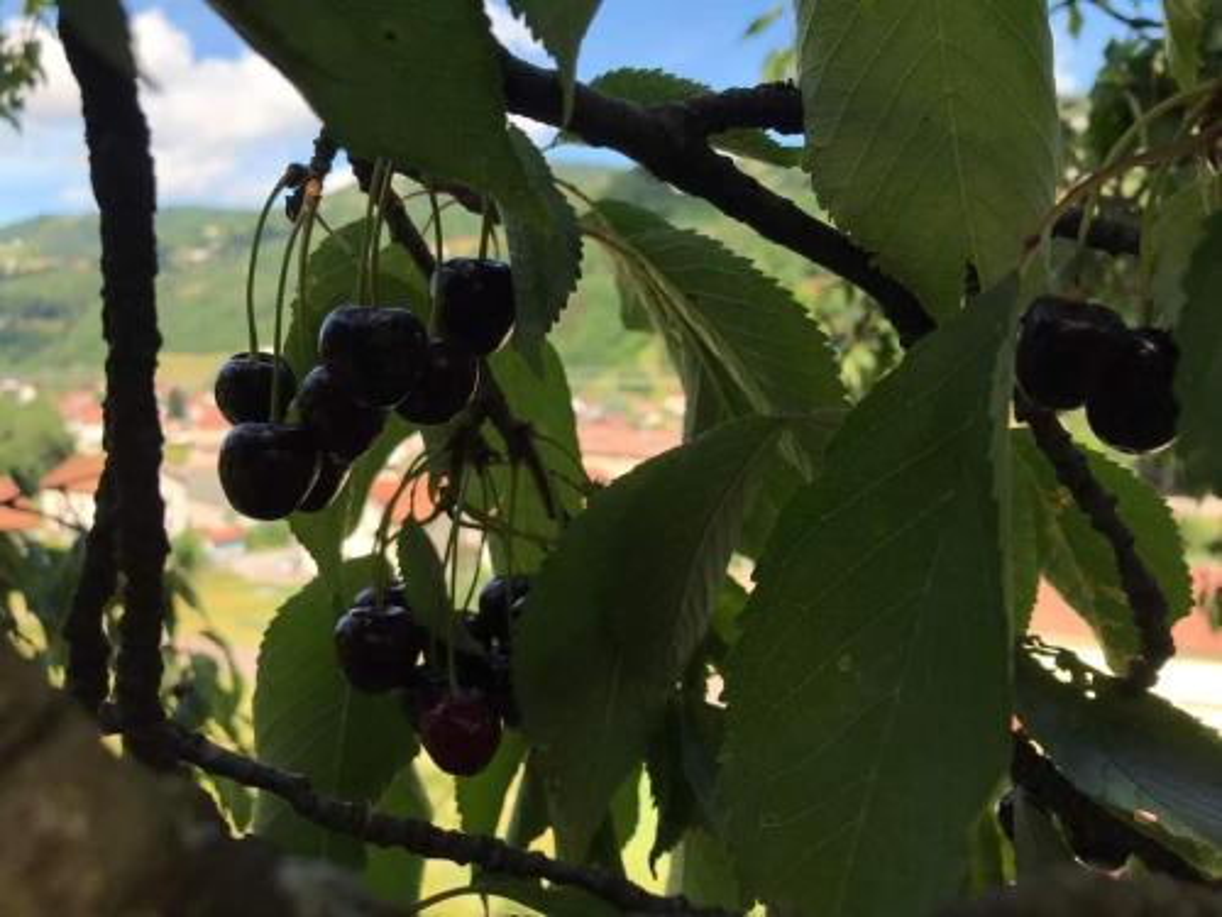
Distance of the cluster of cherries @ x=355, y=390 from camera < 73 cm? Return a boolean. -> true
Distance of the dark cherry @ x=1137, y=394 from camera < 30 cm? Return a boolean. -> false
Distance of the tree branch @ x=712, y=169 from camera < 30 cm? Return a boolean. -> false
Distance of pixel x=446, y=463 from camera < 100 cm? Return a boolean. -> true
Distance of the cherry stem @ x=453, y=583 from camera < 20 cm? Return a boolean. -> false
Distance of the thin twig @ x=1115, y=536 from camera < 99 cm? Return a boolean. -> true
